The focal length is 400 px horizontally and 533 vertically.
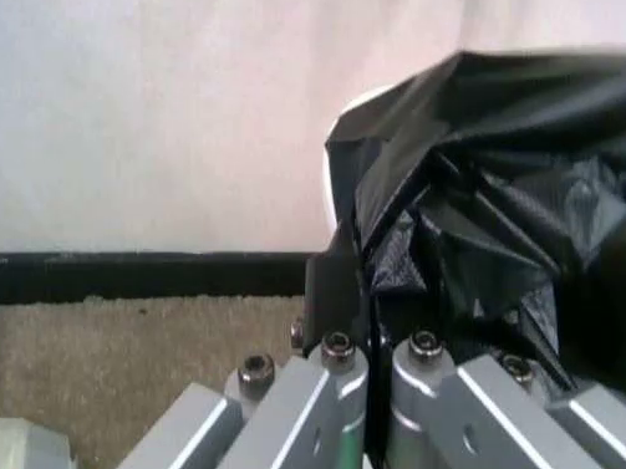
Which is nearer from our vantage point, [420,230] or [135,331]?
[420,230]

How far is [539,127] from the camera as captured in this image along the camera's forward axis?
0.348 ft

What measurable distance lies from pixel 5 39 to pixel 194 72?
0.150m

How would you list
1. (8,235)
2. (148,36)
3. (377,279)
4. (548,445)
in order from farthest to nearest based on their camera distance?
(8,235)
(148,36)
(377,279)
(548,445)

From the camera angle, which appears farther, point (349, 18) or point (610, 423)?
point (349, 18)

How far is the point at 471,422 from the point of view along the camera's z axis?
73mm

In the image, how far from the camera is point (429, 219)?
0.368ft

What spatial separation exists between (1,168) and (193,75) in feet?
0.637

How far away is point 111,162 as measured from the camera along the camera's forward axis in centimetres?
40.3

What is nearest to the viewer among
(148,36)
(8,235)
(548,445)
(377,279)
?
(548,445)

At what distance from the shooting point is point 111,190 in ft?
1.368

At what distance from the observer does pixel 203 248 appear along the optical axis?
47.3 centimetres

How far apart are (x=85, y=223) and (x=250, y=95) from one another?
0.204 m

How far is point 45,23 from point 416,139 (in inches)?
13.82

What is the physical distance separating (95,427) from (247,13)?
1.054 ft

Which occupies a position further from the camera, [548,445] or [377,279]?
[377,279]

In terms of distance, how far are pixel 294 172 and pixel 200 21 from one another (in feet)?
0.494

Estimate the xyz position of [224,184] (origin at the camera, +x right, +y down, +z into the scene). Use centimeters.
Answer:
(-9.5, -4.0, 44.1)

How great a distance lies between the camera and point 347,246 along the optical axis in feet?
0.391

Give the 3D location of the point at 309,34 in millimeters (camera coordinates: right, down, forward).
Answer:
(-3, -142, 384)

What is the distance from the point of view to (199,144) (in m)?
0.413

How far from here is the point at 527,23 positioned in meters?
0.422

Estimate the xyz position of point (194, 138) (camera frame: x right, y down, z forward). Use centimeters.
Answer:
(-11.9, -7.2, 40.9)
